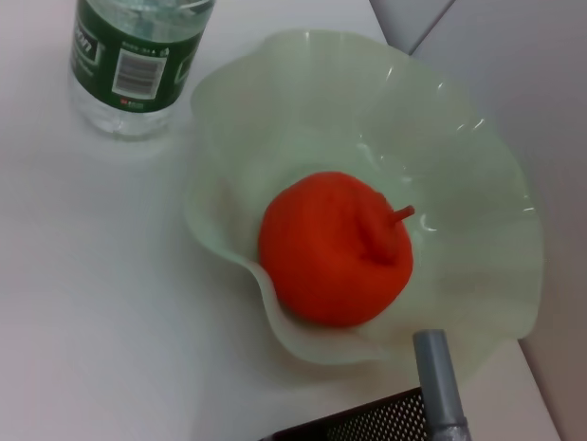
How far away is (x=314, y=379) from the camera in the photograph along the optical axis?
0.995 feet

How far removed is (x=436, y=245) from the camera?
369 mm

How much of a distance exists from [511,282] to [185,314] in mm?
185

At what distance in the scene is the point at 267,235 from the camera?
29.7cm

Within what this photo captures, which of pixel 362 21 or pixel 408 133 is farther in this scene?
pixel 362 21

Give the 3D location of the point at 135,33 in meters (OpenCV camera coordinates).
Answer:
(-0.069, -0.082, 0.254)

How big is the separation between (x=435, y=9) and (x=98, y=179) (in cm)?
27.5

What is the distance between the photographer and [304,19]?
1.414 ft

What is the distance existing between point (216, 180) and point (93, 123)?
0.08m

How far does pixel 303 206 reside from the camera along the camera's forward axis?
0.940 ft

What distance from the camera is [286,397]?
0.29 m

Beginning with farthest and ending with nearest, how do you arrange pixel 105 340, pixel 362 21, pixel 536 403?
pixel 362 21
pixel 536 403
pixel 105 340

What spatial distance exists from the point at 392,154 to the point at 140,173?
16.6cm

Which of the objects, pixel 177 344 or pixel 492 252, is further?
pixel 492 252

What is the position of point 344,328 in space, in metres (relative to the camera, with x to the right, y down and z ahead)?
(0.027, 0.058, 0.305)

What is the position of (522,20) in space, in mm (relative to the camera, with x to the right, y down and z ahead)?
(143, -125, 360)

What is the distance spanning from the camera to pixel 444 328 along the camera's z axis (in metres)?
0.32

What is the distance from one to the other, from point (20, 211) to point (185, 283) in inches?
3.41

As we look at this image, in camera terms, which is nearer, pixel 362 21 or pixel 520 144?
pixel 520 144

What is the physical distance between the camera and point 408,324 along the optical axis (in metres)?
0.33

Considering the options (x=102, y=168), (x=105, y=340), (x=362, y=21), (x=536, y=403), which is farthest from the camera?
(x=362, y=21)

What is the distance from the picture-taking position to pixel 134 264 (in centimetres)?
29.4

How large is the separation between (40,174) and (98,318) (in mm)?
81
